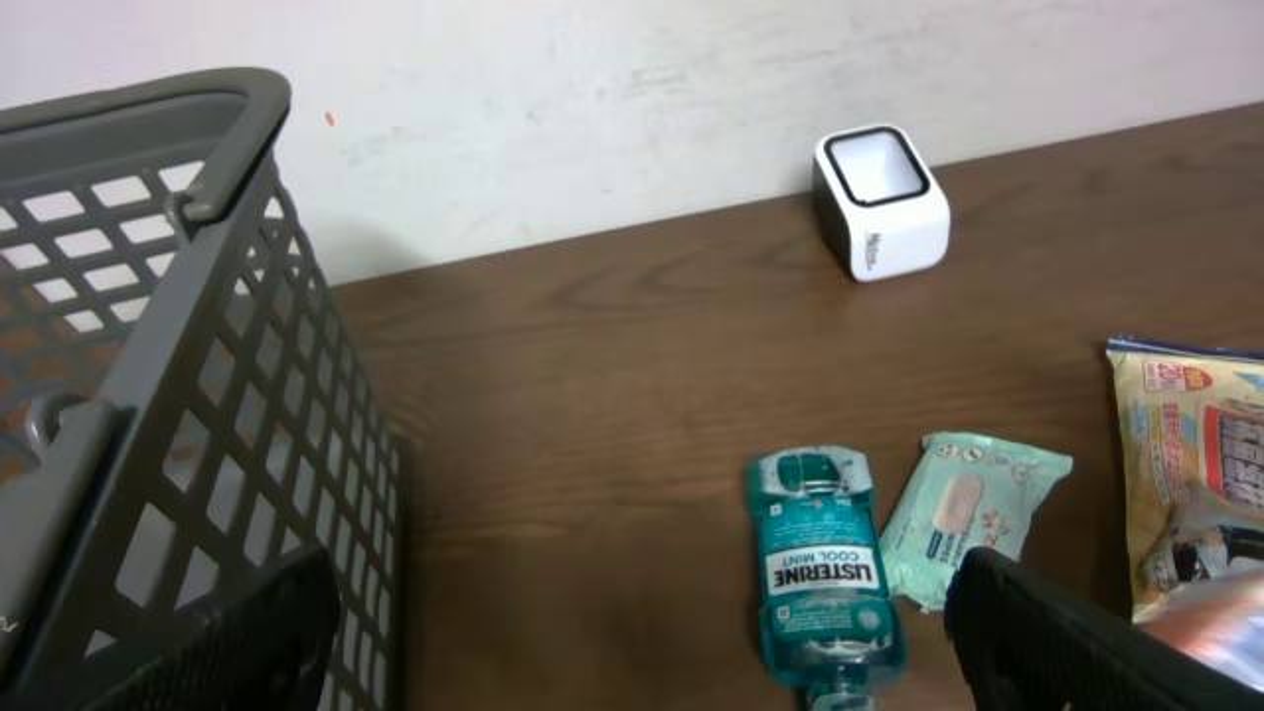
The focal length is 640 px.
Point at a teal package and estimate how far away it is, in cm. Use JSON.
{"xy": [984, 476], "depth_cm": 37.4}
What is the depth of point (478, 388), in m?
0.535
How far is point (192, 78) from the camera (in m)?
0.320
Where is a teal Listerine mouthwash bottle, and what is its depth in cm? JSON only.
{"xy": [832, 634], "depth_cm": 31.7}
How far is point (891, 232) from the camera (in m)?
0.524
